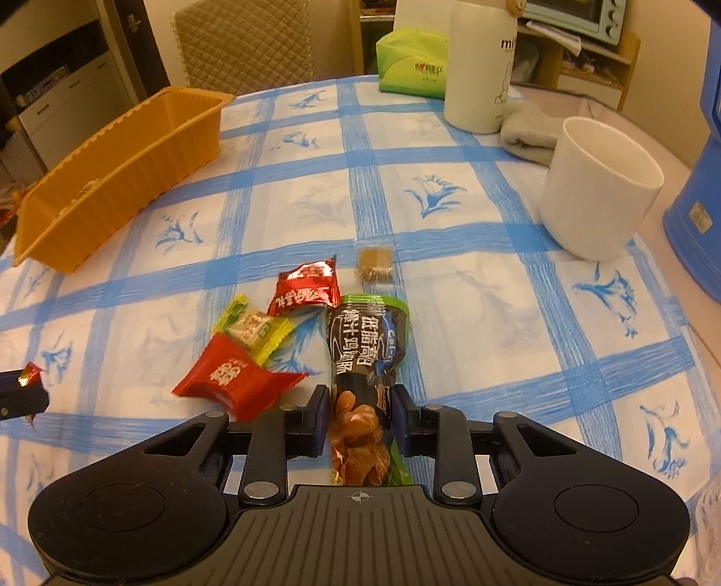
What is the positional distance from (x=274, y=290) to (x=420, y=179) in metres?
0.15

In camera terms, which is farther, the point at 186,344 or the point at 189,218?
the point at 189,218

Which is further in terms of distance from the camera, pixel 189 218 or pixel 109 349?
pixel 189 218

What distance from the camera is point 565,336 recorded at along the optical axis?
7.15 inches

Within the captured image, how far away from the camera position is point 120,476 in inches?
2.01

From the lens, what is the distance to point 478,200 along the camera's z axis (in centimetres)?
25.0

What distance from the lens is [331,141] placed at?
1.026 ft

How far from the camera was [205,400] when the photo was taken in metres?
0.18

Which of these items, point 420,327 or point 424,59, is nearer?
point 420,327

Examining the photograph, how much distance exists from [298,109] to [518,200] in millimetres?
292

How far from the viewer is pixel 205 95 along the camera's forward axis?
0.29 meters

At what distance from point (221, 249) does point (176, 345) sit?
8.3 centimetres

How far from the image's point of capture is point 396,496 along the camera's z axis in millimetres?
56

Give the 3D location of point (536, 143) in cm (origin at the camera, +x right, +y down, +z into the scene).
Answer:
(17.0, -16.2, 26.3)

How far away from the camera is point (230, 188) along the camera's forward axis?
284mm

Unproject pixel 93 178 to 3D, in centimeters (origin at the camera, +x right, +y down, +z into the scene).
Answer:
(-36.4, -18.2, 32.5)

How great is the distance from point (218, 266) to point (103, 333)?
0.11m

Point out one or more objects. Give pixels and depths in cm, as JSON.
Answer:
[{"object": "small brown candy", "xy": [375, 264], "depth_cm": 20.6}, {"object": "yellow-green candy", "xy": [254, 328], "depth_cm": 18.9}, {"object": "grey cloth", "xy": [527, 135], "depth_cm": 26.2}, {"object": "white mug", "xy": [599, 189], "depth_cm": 15.9}, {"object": "long green-and-black snack pack", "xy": [367, 342], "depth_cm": 15.0}, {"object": "dark red packet", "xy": [306, 288], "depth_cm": 19.5}]
